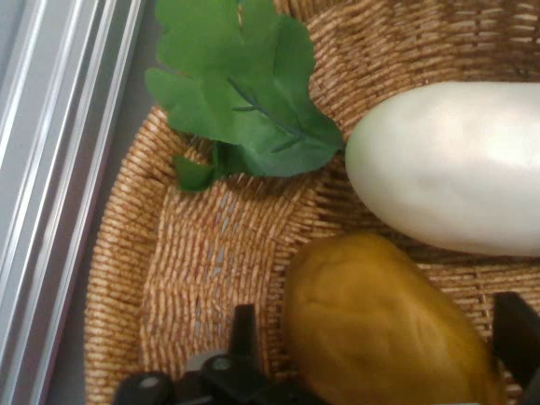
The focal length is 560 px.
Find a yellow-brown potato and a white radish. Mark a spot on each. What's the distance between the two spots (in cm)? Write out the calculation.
Yellow-brown potato: at (380, 327), depth ≈ 17.4 cm
White radish: at (464, 168), depth ≈ 17.7 cm
Gap in the image plane ≈ 5.6 cm
Depth gap = 17.7 − 17.4 = 0.3 cm
Straight-line distance = √(gap in the image plane² + depth gap²) = √(5.6² + 0.3²) = 5.6 cm
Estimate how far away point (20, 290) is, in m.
0.371
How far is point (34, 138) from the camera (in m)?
0.393
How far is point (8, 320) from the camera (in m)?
0.367
